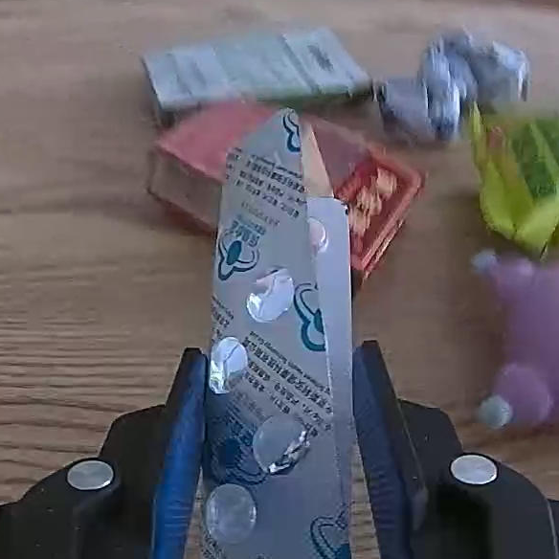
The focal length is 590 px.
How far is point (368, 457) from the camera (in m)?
0.10
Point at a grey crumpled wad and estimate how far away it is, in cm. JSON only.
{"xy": [449, 79], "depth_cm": 26.1}
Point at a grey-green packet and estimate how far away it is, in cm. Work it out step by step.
Position in the image: (253, 65)
Endpoints: (148, 79), (355, 60)
Size in the image = sqrt((355 - 148)^2 + (79 - 60)^2) = 208 px
True size ≈ 10.4 cm
Distance from the camera = focal length * true size / size in the image = 590 * 10.4 / 208 = 29.5 cm
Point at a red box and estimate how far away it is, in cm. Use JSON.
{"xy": [368, 190], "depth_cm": 21.0}
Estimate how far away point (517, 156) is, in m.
0.21
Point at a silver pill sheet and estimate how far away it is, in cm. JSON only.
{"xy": [277, 362], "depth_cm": 11.3}
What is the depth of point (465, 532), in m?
0.07
